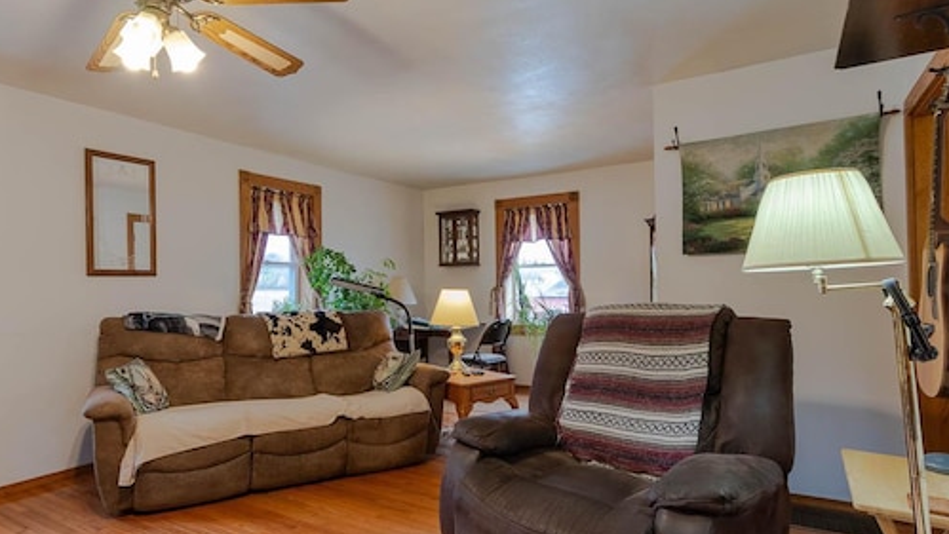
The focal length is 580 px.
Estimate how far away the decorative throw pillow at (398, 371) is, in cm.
403.9
